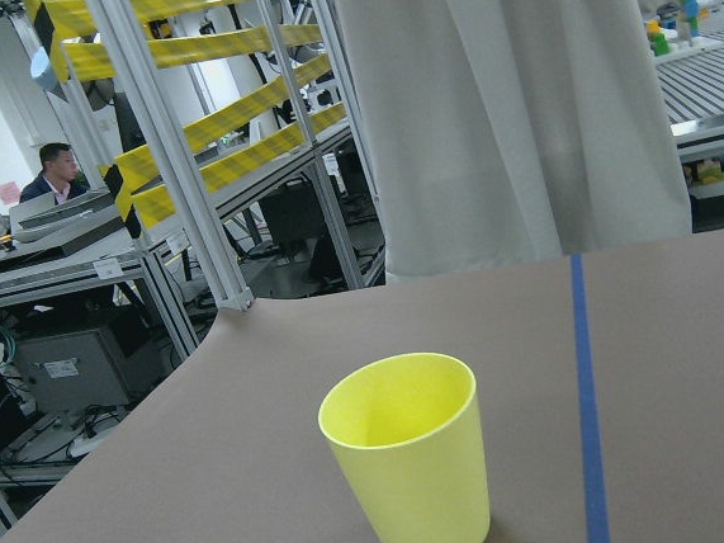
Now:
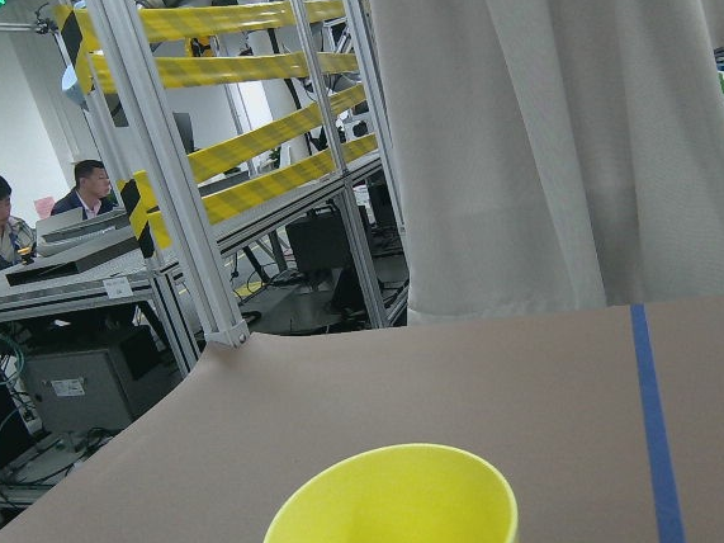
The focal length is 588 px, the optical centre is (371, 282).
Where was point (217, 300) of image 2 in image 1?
[224, 269]
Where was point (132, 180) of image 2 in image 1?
[115, 164]
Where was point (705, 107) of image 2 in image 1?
[640, 75]
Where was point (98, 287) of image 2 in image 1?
[88, 269]
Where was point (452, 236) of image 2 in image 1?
[422, 203]
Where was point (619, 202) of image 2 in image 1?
[570, 164]
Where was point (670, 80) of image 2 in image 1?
[609, 52]
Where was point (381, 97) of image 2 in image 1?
[347, 72]
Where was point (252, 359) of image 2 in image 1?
[260, 320]
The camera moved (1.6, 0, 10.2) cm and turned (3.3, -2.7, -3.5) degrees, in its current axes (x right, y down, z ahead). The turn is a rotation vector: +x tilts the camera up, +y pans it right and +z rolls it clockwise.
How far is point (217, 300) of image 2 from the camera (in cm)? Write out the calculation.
In image 1: (224, 269)
Lens distortion: small
Corrected for the turn = (224, 269) rotated by (-3.3, 2.7, 3.5) degrees = (253, 295)
Disparity in x = 253 − 217 = 36 px
Pixels from centre = 253 − 371 = -118 px
Depth = (focal length × move right − pixels from centre × move ahead) / disparity = (588 × 1.6 − (-118) × 10.2) / 36 = (940.8 − (-1203.6)) / 36 = 2144.4 / 36 = 59.6 cm
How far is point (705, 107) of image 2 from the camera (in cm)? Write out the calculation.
In image 1: (640, 75)
Lens distortion: small
Corrected for the turn = (640, 75) rotated by (-3.3, 2.7, 3.5) degrees = (680, 126)
Disparity in x = 680 − 705 = -25 px
Pixels from centre = 680 − 371 = 309 px
Depth = (focal length × move right − pixels from centre × move ahead) / disparity = (588 × 1.6 − 309 × 10.2) / (-25) = (940.8 − 3151.8) / (-25) = -2211 / (-25) = 88.4 cm
